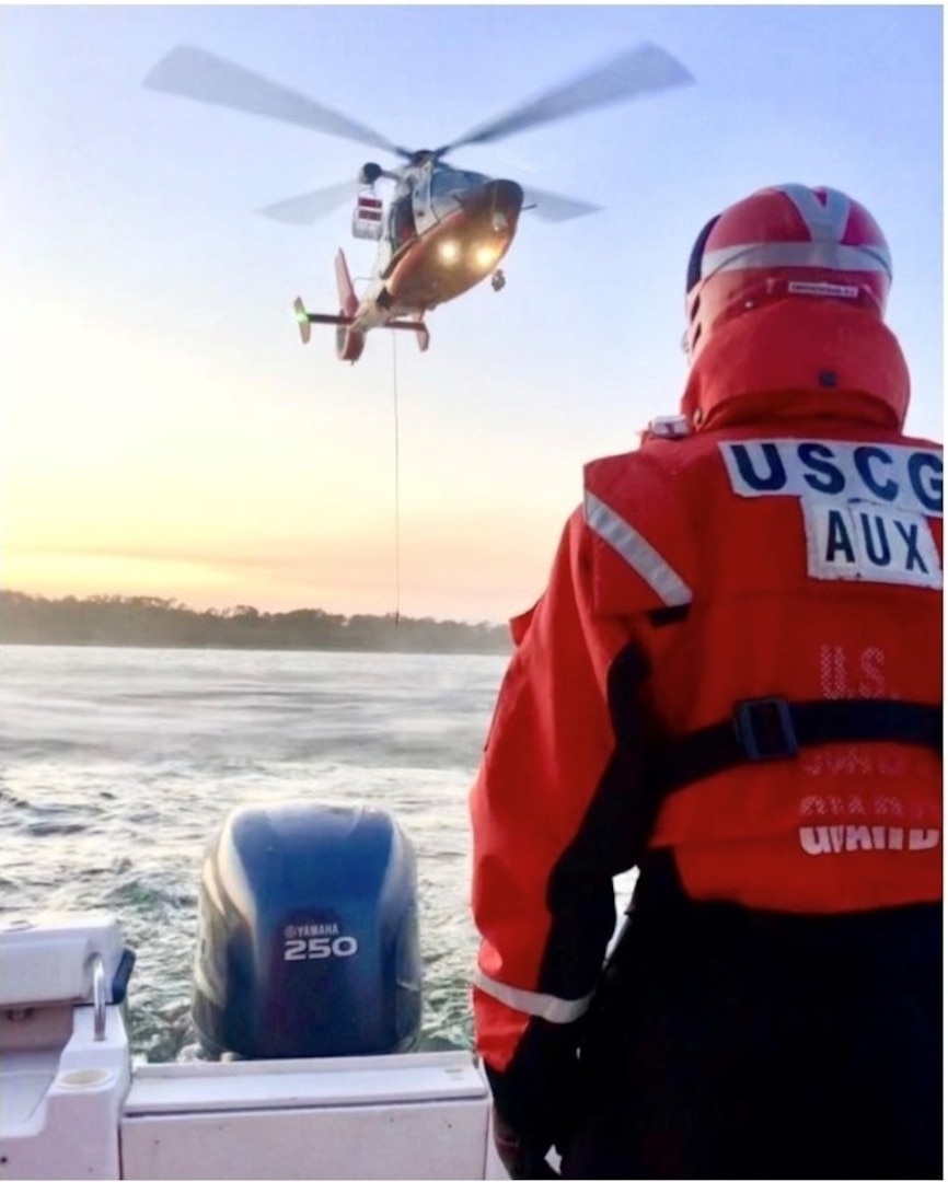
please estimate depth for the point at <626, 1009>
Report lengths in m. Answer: 2.753 meters
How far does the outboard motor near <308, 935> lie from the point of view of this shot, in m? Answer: 4.238 meters
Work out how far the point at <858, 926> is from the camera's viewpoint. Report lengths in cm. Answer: 265.5 centimeters
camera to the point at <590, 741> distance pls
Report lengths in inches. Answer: 106.6 inches
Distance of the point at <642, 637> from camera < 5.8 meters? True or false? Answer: true
